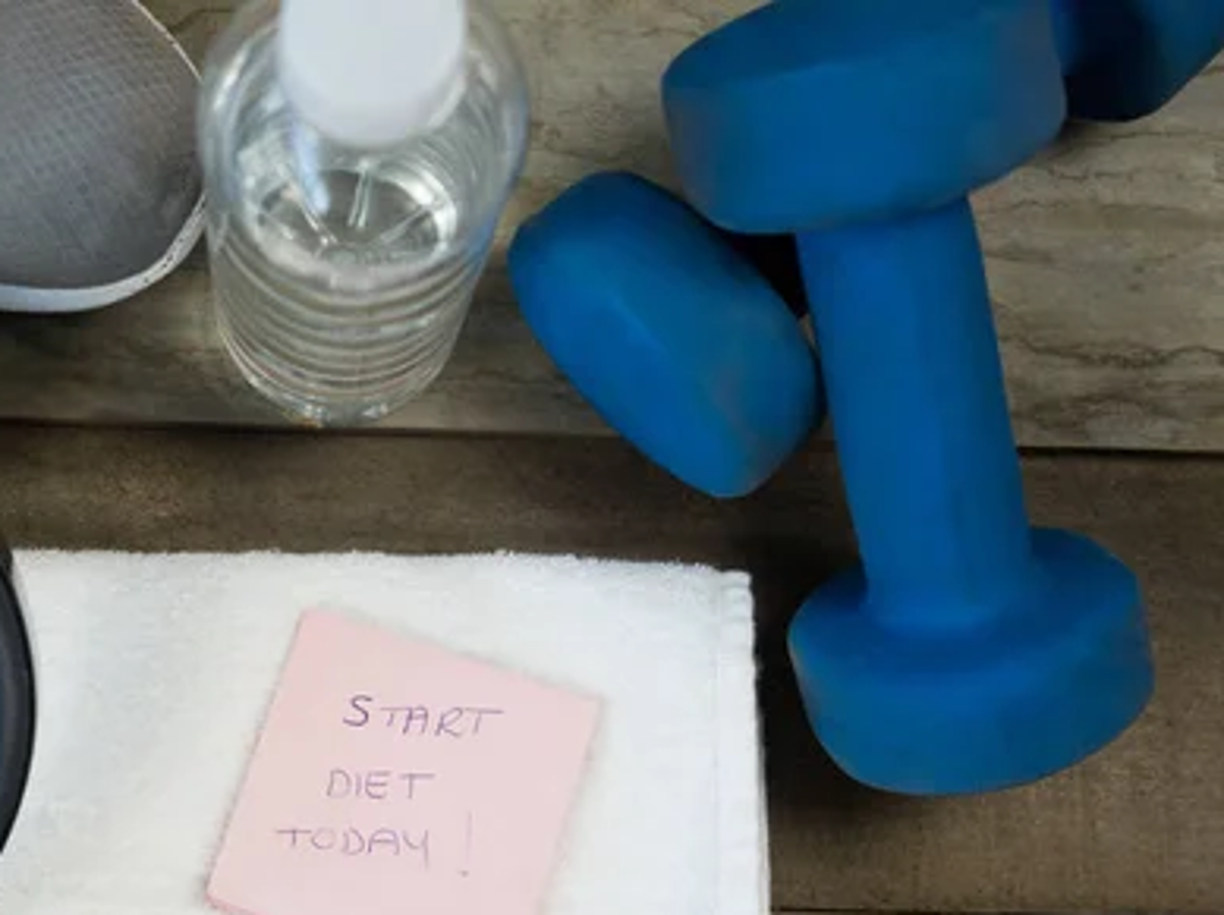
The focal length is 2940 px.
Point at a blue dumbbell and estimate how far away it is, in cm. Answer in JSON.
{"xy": [671, 328], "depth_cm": 66.5}
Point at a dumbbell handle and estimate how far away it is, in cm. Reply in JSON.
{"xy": [920, 413], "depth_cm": 65.5}
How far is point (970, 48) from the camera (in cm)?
61.4
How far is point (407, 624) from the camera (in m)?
0.726
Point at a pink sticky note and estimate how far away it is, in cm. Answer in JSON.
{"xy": [407, 803], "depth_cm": 71.6}
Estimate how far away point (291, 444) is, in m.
0.746
